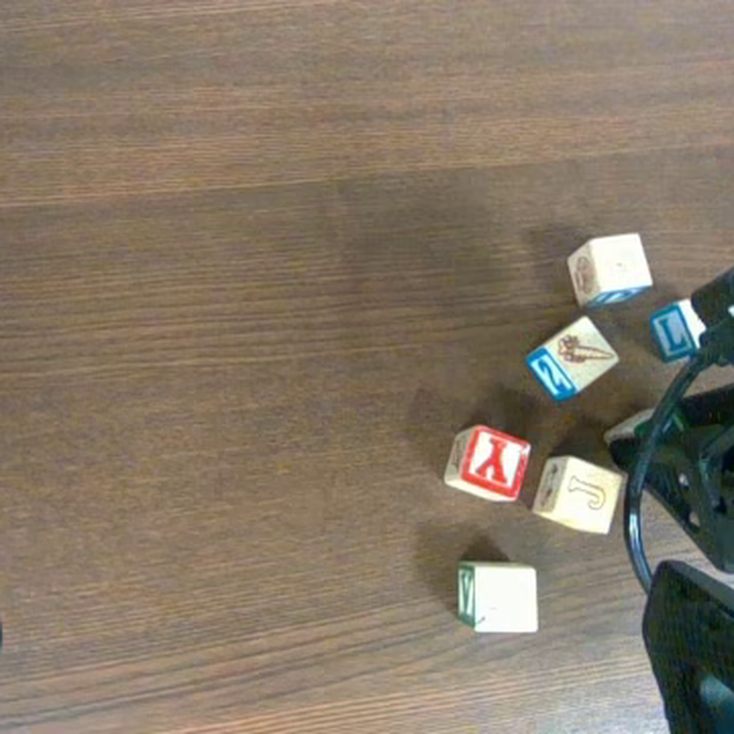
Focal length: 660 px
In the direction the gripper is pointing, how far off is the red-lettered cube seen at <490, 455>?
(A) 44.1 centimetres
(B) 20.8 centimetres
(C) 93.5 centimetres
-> B
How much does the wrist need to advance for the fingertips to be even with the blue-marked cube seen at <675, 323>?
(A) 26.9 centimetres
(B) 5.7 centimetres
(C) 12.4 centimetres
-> A
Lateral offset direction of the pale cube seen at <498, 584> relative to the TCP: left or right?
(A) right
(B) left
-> A
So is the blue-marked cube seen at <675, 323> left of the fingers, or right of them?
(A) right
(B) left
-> A
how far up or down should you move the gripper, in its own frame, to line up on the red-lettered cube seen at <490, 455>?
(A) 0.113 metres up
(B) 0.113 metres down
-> B
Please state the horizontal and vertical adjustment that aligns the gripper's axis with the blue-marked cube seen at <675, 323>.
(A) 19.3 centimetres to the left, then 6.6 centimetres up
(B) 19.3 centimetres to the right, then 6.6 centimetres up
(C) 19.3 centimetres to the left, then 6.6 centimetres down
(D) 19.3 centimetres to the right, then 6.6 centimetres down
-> D
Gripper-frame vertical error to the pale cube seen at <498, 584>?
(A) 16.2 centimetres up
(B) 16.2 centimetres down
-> B
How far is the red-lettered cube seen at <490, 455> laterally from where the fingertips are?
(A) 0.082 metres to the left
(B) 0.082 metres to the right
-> B
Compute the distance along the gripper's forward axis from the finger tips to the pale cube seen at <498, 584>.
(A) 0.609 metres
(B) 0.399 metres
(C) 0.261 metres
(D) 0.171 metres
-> D
